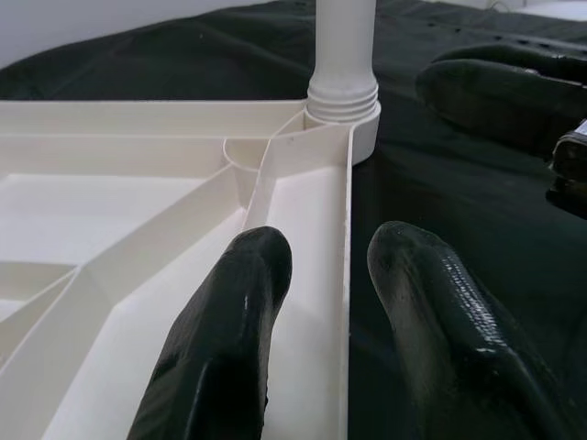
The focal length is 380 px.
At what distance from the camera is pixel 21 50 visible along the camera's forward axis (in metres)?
0.370

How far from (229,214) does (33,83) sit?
1.003 ft

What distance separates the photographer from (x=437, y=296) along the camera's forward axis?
6.4 cm

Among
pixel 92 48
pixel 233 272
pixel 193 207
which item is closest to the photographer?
pixel 233 272

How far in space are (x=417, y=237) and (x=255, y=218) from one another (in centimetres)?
12.6

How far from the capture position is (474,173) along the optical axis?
9.87 inches

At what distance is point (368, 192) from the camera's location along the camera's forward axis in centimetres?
24.5

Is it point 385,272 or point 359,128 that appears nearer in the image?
point 385,272

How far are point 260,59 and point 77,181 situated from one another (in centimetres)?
24.6

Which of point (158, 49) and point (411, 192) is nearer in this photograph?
point (411, 192)

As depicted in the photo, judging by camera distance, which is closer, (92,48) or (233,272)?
(233,272)

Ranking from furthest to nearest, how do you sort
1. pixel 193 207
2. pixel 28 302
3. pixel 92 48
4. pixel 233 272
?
pixel 92 48 → pixel 193 207 → pixel 28 302 → pixel 233 272

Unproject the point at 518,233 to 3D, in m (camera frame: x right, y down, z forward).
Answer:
(0.122, 0.009, 0.206)

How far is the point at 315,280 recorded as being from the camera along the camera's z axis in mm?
177

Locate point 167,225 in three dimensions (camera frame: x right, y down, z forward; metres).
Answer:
(-0.068, 0.004, 0.189)

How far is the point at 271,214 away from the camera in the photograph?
215mm

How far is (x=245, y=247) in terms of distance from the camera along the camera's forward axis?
0.270 ft

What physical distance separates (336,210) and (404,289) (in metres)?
0.142

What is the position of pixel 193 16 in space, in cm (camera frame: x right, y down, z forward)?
(-13.4, -25.3, 46.5)

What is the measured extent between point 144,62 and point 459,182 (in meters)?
0.358

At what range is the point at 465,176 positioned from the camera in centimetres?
24.9

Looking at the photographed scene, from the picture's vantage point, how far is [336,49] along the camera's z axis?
0.215m

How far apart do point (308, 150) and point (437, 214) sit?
0.088 metres
